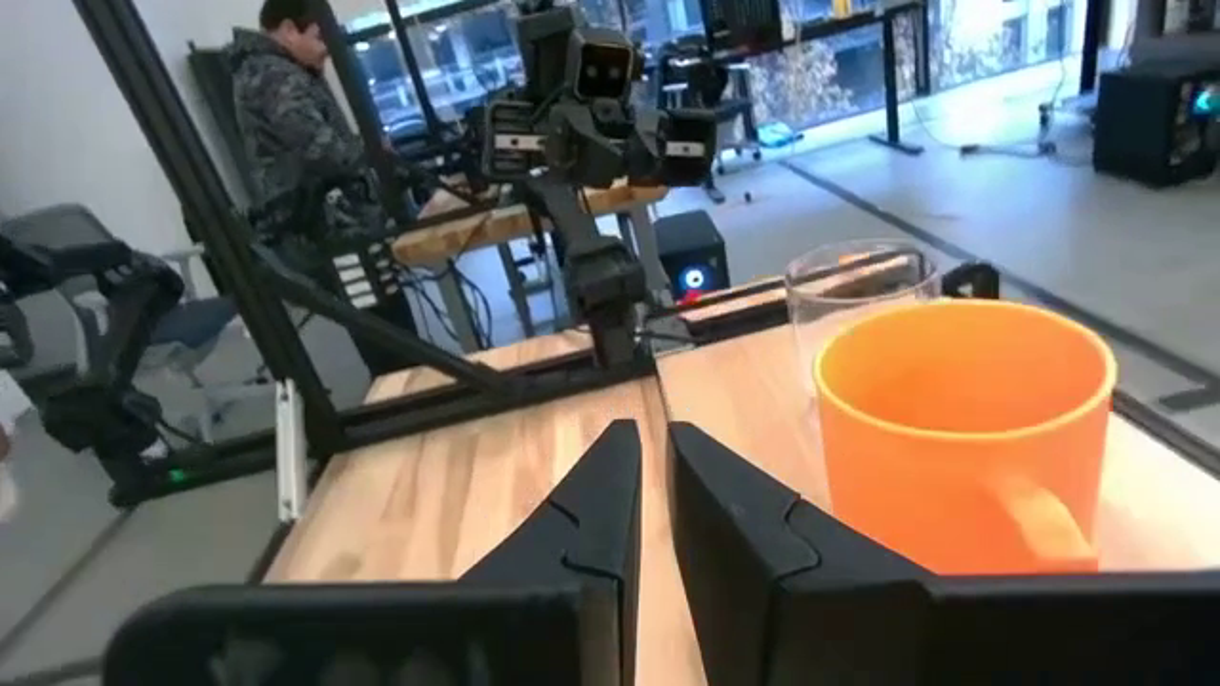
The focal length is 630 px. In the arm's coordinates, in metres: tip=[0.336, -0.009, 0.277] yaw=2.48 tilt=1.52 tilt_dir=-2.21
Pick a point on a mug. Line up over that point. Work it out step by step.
Mug: at (963, 448)
Going straight down, the gripper lands: below the picture
Gap right in the picture ≈ 0.074 m
Gap up in the picture ≈ 0.047 m
Picture right, in the arm's axes = (cos(yaw), sin(yaw)) = (cos(2.48), sin(2.48)) = (-0.789, 0.614)
Picture up, in the arm's axes = (-sin(yaw), cos(yaw)) = (-0.614, -0.789)
Move = gap right * picture right + gap up * picture up = 0.074 * (-0.789, 0.614) + 0.047 * (-0.614, -0.789) = (-0.087, 0.008) m
Goal = tip + move = (0.336, -0.009) + (-0.087, 0.008) = (0.249, -0.001) m
Length of the move = sqrt((-0.087)^2 + 0.008^2) = 0.087 m
Lined up before the move (within 0.02 m)? 0.087 >= 0.02, so no
